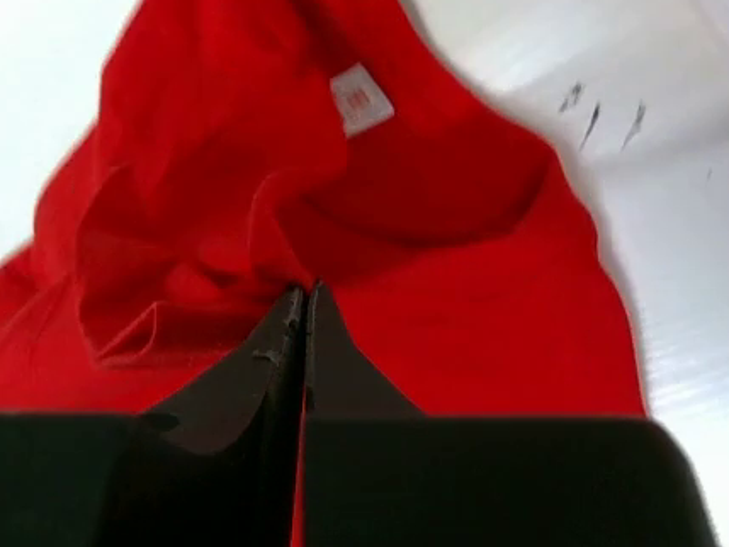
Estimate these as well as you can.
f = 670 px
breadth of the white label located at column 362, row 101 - 2 centimetres
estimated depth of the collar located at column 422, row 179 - 25 centimetres
